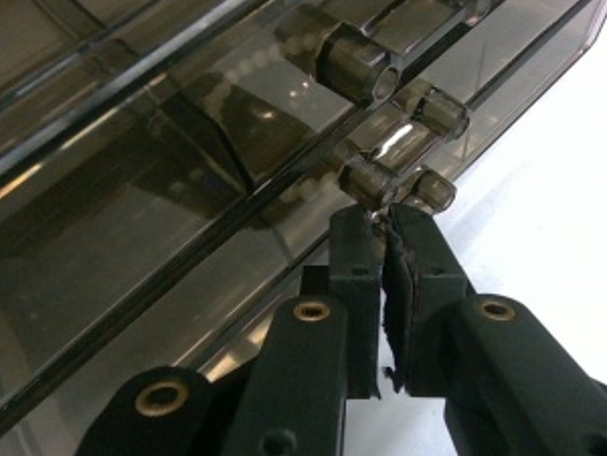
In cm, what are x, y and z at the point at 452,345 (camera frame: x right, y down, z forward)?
(2.3, 1.8, 6.7)

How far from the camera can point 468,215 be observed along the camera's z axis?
148 millimetres

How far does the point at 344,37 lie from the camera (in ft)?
0.228

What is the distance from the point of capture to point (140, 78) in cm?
5.5

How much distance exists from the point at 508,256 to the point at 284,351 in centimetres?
10.4

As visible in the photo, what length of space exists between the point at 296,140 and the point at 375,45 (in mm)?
22

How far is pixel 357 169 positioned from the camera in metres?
0.087

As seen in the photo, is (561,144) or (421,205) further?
(561,144)

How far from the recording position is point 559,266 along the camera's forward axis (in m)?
0.134

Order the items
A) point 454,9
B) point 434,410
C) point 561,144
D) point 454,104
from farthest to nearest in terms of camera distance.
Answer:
point 561,144 > point 434,410 > point 454,104 > point 454,9

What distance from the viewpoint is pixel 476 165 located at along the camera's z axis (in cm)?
15.6

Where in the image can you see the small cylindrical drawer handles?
[397, 183]

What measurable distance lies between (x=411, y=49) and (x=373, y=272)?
37 mm

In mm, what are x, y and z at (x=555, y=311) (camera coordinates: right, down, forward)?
(77, 25, 128)

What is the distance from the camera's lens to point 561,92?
16.3cm

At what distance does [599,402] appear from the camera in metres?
0.048
